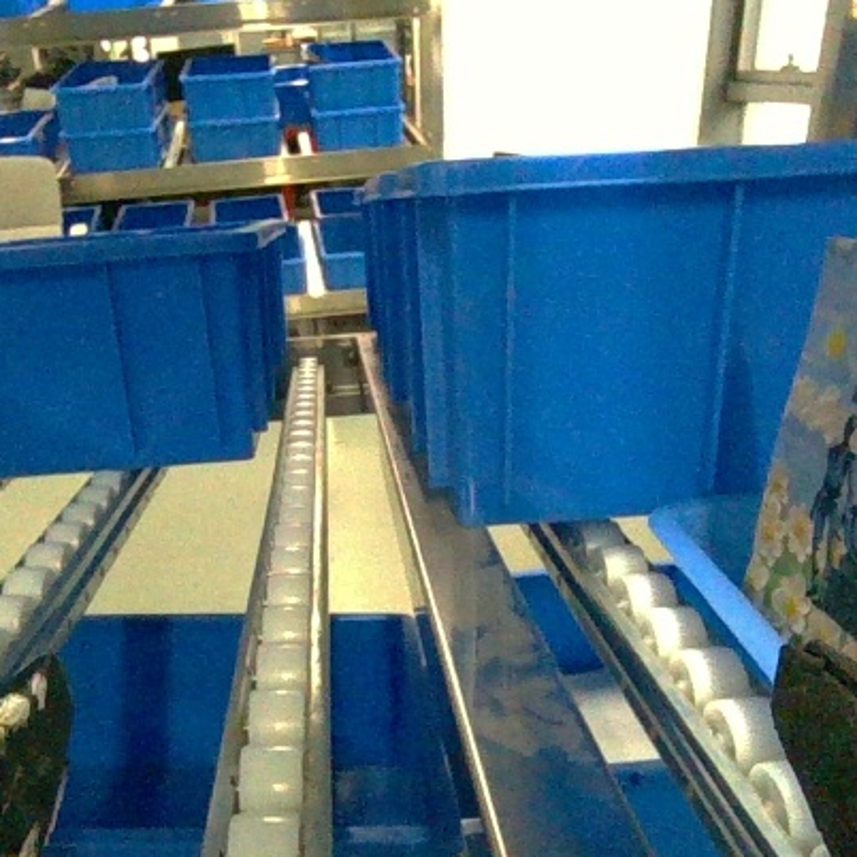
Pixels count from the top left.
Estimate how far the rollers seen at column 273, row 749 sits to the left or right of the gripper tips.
0.036 m to the left.
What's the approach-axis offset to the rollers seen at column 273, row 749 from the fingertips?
0.145 m.
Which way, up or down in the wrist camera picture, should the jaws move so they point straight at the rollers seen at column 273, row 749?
Down.
